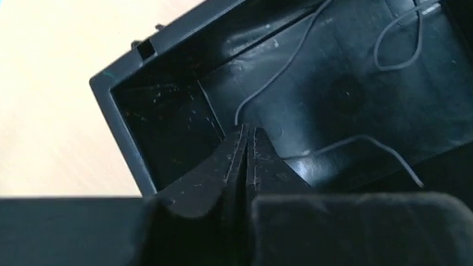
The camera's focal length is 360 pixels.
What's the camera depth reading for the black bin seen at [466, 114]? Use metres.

0.181

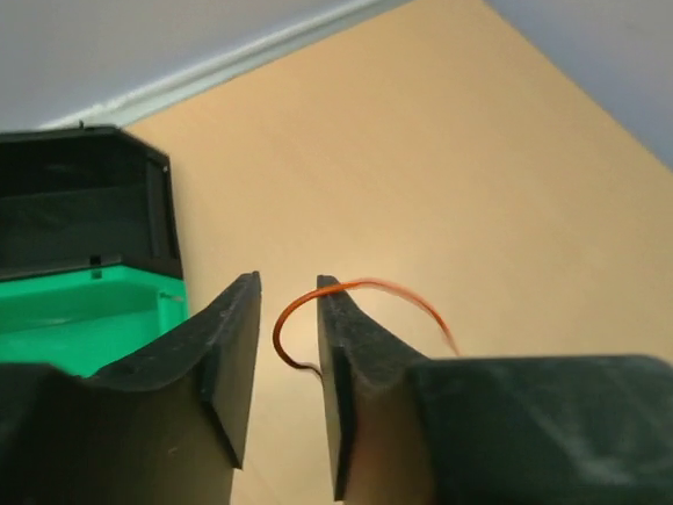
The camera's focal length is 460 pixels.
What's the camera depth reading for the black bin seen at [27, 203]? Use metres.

0.393

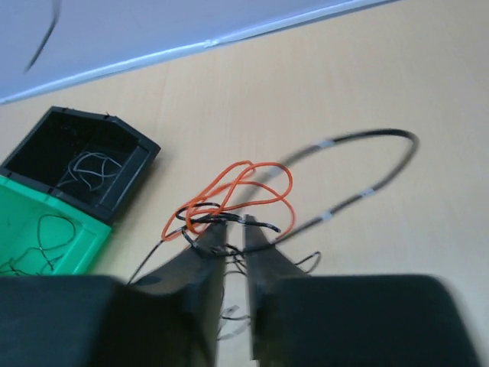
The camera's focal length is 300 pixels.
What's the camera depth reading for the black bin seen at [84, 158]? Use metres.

0.475

